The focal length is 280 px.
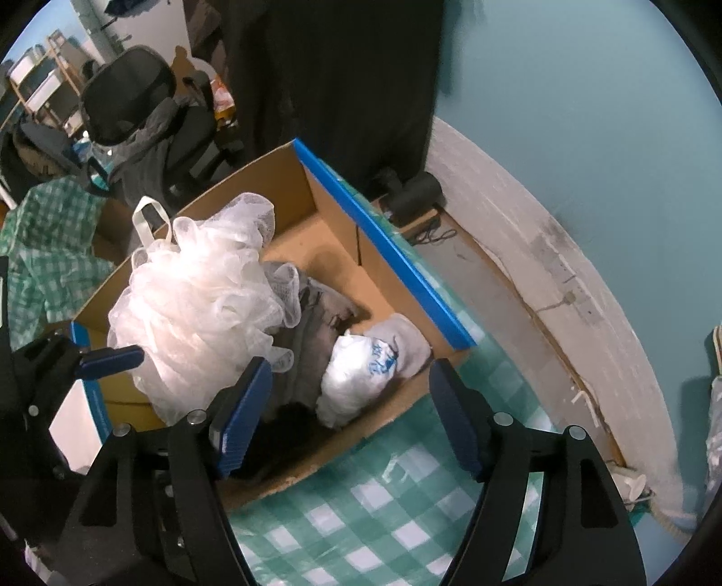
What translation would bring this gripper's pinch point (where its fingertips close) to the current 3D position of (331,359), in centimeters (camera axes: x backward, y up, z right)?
(-8.4, -1.6, -1.5)

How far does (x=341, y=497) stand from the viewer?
0.219 metres

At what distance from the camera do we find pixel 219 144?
1.232 m

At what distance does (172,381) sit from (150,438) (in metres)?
0.107

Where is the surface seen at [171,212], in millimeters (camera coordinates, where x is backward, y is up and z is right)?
(-839, 291, -651)

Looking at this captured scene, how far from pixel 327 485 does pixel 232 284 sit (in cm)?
21.0

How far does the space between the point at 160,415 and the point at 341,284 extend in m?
0.211

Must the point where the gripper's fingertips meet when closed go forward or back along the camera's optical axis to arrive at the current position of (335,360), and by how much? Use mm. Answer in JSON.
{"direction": "forward", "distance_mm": 80}

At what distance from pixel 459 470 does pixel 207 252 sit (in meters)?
0.288

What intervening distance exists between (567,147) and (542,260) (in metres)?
0.403

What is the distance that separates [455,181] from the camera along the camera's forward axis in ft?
2.919

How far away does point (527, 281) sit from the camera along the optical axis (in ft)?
2.808

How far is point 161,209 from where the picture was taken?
190 mm

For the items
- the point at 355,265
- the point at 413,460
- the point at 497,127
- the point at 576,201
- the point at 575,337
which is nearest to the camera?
the point at 413,460

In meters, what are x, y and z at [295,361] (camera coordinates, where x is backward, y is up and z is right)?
(-0.215, -0.056, -0.043)

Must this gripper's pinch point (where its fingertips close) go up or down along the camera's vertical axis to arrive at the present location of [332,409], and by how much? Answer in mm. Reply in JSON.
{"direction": "down", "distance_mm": 58}

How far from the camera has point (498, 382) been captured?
24.1 centimetres

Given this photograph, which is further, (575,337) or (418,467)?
(575,337)

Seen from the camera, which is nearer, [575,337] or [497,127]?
[497,127]

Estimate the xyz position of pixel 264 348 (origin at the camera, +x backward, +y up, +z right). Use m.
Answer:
(-0.172, -0.036, -0.055)

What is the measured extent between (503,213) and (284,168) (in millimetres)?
793

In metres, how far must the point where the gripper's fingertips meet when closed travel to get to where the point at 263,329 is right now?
0.073

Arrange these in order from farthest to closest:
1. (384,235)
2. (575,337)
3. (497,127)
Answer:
1. (575,337)
2. (497,127)
3. (384,235)

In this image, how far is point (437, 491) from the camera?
21.3 centimetres

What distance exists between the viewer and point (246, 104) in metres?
0.537

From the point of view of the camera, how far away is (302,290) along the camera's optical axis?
8.36 inches

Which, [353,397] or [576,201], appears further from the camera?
[576,201]
